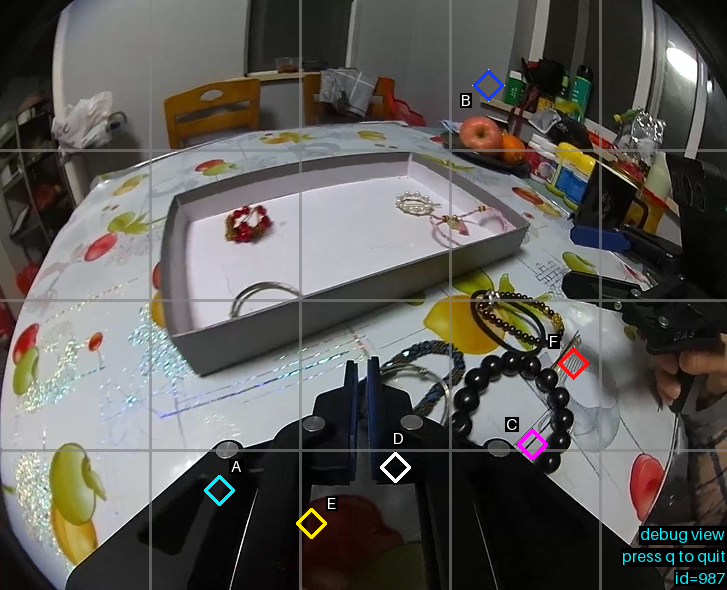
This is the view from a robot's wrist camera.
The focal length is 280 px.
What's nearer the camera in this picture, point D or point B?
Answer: Point D, I think.
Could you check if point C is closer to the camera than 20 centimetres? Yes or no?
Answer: Yes
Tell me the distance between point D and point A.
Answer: Approximately 4.3 centimetres.
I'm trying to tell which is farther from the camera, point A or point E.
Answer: Point E, I'd say.
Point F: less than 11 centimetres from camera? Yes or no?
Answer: No
